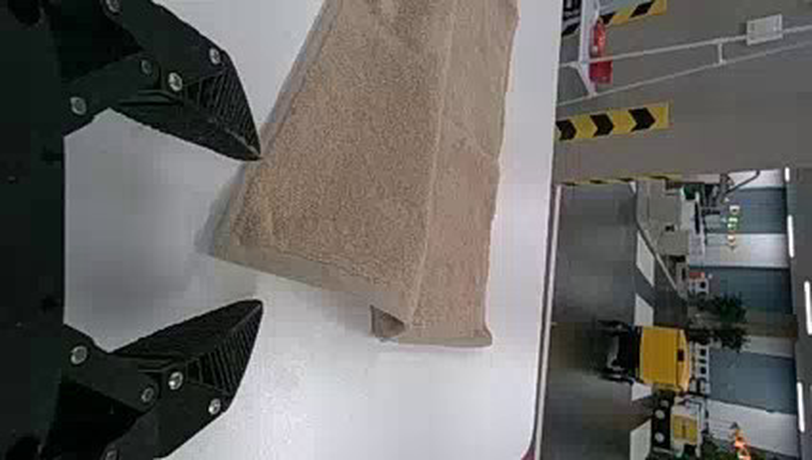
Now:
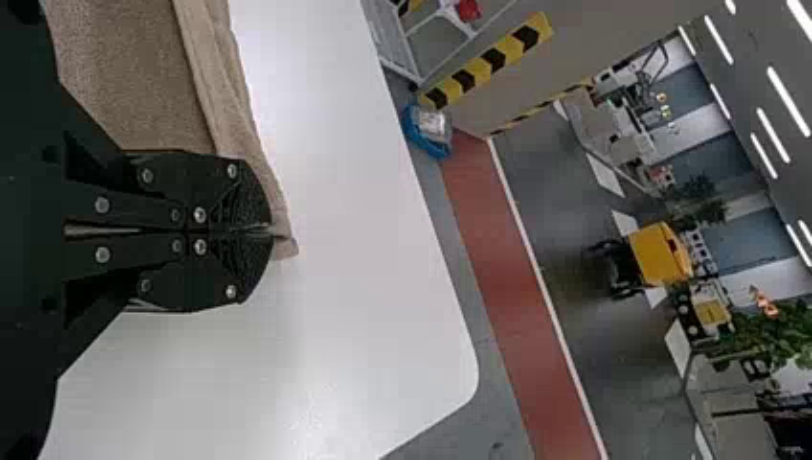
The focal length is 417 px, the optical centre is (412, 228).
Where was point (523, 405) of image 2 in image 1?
hidden
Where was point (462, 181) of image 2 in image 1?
hidden
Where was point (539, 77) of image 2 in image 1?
[633, 156]
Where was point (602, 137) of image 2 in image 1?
[659, 222]
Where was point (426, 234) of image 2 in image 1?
[536, 319]
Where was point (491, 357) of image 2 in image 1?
hidden
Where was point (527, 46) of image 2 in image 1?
[638, 127]
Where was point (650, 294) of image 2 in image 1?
[636, 387]
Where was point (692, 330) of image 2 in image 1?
[658, 437]
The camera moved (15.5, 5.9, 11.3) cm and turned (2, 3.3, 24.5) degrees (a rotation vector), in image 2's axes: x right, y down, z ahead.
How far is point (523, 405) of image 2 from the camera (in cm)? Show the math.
In image 1: hidden, so can't triangulate
Estimated depth: about 205.9 cm
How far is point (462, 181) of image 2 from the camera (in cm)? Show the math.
In image 1: hidden, so can't triangulate
Estimated depth: about 252.0 cm
